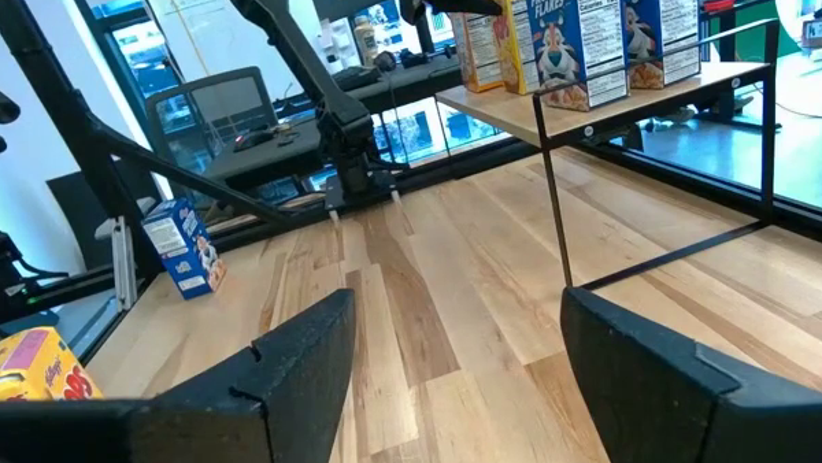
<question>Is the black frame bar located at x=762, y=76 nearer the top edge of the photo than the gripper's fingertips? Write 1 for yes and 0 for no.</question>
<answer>1.</answer>
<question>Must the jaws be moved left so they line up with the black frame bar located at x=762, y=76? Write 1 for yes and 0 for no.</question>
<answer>0</answer>
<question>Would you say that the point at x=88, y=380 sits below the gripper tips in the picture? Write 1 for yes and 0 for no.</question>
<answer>1.</answer>
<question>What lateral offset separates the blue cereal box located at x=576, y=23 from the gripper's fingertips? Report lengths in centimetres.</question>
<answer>10.7 cm to the right.</answer>
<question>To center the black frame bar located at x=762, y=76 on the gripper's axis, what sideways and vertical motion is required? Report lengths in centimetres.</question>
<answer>26.0 cm to the right, 4.7 cm up.</answer>
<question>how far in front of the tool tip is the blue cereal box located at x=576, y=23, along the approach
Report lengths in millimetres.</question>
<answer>Approximately 282 mm.</answer>
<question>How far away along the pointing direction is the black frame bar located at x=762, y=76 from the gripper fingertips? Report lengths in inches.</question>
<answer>Approximately 11.0 in.</answer>
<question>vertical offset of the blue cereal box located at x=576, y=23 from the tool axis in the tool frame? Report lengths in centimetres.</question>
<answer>8.4 cm up.</answer>
